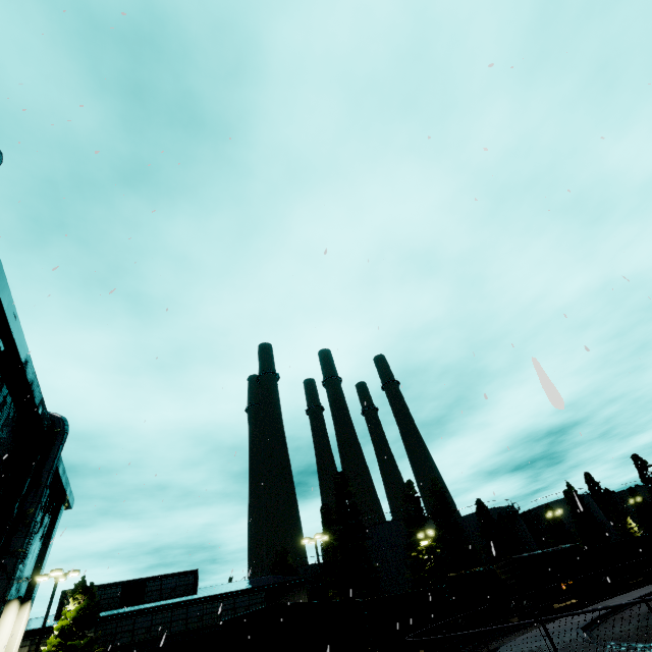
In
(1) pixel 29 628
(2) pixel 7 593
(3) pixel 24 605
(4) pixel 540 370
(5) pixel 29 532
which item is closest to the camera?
(4) pixel 540 370

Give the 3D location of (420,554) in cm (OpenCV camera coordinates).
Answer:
(1131, 2745, 3912)

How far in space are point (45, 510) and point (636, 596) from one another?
48864 millimetres

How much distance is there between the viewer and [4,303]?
13.6 meters

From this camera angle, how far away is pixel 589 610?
175 inches

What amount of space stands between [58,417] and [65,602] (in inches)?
754

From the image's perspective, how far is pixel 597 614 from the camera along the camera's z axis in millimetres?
24469

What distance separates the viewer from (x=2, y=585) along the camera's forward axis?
49.2 feet

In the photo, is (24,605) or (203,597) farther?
(203,597)

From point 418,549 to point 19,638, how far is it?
121 ft

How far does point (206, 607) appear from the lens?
91.9ft

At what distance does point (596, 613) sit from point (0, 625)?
134 ft

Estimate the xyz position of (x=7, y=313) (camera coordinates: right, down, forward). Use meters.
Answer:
(-13.57, -0.54, 13.90)

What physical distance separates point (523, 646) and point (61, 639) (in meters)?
29.6

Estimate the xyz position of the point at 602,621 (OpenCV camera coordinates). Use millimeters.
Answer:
(19130, 20468, 22547)

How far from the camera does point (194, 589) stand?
3072 cm

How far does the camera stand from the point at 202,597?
92.3 feet

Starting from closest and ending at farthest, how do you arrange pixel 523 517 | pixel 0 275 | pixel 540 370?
pixel 540 370 < pixel 0 275 < pixel 523 517

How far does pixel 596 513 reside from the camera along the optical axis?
2504 inches

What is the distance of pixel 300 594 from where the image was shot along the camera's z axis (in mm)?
30859

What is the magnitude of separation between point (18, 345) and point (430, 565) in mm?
43613

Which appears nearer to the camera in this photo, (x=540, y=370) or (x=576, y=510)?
(x=540, y=370)

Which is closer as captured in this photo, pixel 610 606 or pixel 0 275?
pixel 610 606
